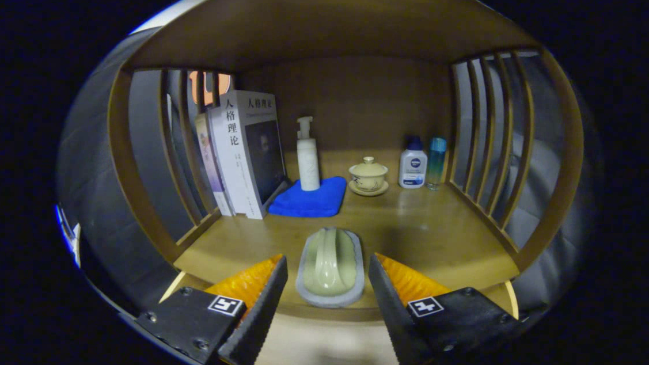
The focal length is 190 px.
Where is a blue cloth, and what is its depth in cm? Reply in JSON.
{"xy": [307, 201], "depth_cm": 35.3}
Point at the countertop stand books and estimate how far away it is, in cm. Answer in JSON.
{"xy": [244, 154], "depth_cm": 28.1}
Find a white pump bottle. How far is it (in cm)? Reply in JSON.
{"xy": [307, 156], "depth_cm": 40.4}
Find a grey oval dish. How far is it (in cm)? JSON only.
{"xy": [330, 266], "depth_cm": 16.2}
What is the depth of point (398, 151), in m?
0.414
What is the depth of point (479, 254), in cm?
18.3
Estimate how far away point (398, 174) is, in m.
0.439
